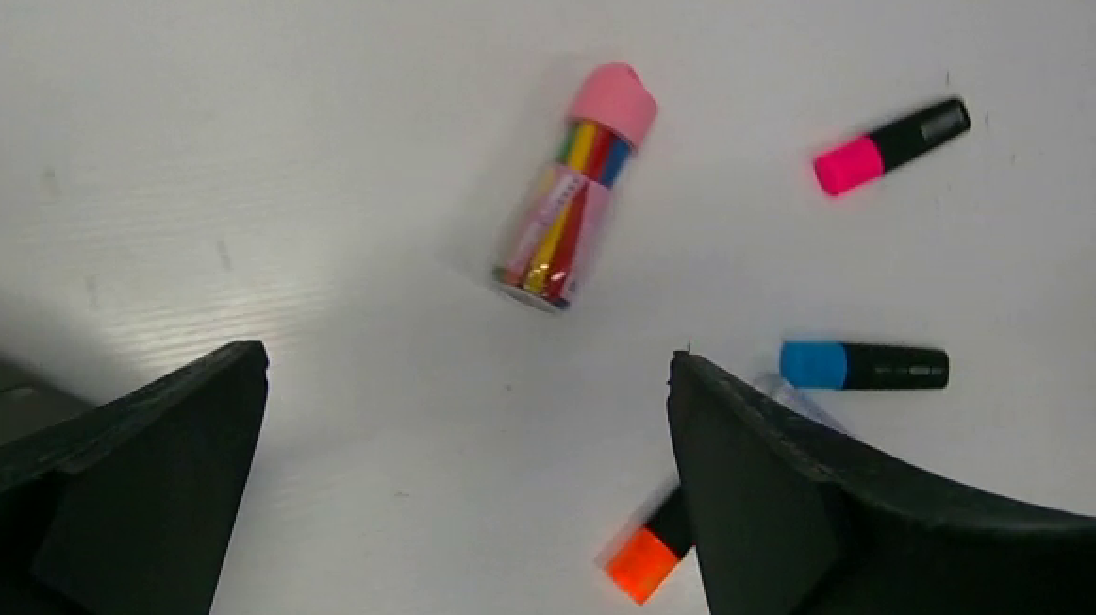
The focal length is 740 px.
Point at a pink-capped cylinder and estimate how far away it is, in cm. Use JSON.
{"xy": [544, 261], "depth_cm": 35.6}
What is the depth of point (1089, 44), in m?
0.47
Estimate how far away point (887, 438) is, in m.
0.43
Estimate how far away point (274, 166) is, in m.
0.37
